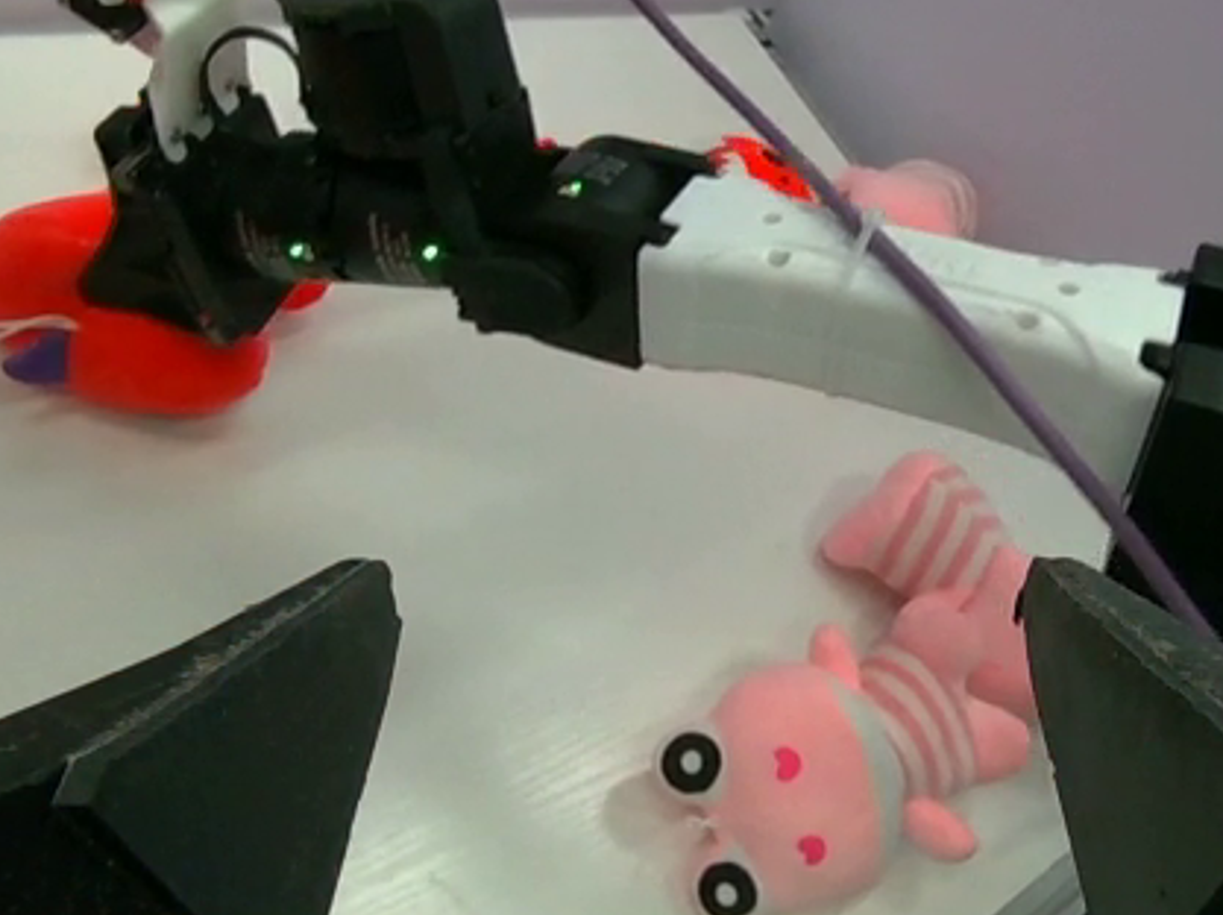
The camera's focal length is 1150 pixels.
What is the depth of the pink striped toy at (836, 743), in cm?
54.9
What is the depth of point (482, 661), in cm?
57.5
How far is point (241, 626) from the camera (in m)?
0.117
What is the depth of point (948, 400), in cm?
38.5
